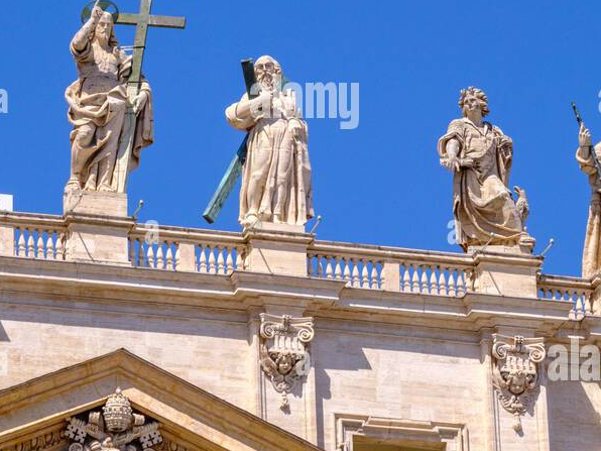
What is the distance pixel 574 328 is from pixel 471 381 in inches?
80.1

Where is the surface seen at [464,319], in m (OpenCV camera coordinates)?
(2.70, 1.55, 66.66)

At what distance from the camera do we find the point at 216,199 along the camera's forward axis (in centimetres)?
6776

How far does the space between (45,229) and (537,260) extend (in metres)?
8.36

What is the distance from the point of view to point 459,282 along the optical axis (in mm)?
67090

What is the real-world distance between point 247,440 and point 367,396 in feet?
14.7

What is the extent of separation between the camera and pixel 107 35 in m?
66.7

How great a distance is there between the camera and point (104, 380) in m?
61.6

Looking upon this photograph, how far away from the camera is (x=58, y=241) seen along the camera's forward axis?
6521cm

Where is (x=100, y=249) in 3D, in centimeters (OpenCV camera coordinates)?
(-323, 39, 6515)

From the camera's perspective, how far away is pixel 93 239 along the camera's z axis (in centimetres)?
6514

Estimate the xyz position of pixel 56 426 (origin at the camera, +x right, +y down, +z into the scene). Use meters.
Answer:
(-3.70, 3.05, 61.35)

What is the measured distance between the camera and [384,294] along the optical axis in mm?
66344

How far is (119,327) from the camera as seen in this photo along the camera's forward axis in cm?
6492

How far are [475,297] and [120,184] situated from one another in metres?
6.13

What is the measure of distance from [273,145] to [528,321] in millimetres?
5110

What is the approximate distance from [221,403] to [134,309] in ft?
13.2

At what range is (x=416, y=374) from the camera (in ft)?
218
